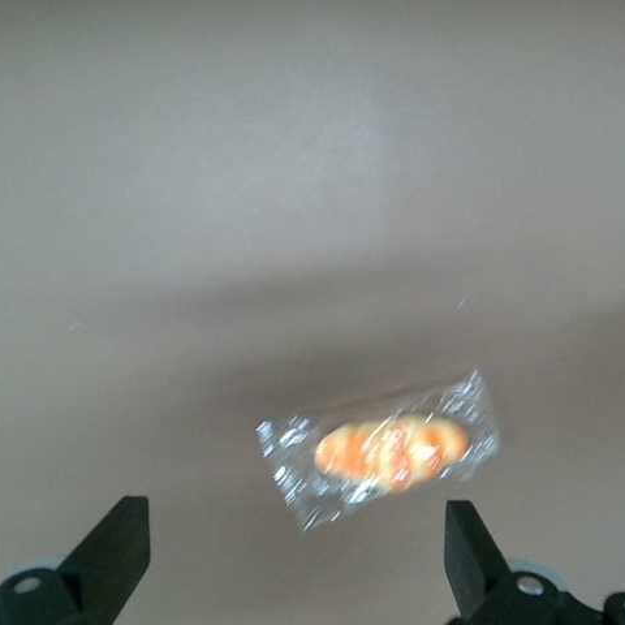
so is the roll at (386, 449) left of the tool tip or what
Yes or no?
No.
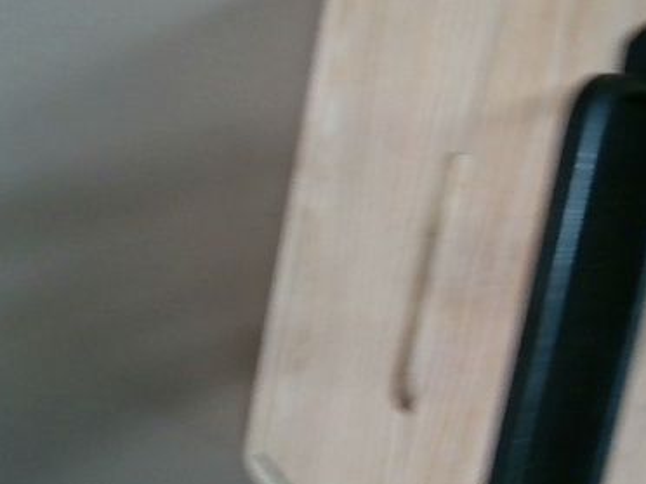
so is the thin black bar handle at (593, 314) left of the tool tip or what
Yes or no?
No.
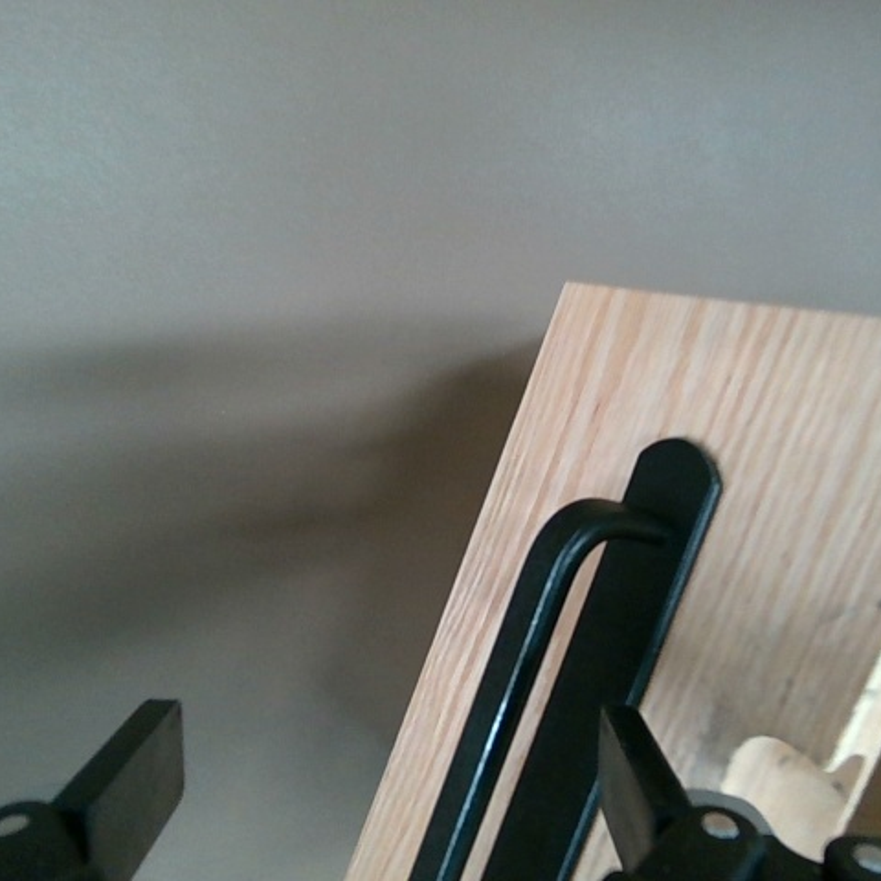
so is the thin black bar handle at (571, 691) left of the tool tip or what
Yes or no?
No.
